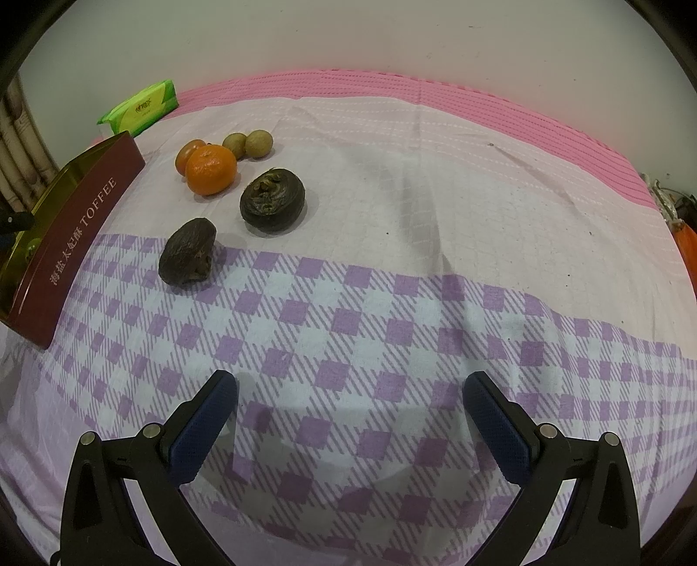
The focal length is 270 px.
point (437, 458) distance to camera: 10.0cm
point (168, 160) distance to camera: 21.5cm
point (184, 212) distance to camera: 17.1cm
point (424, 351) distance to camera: 12.2cm
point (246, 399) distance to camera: 11.2cm
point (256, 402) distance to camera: 11.2cm
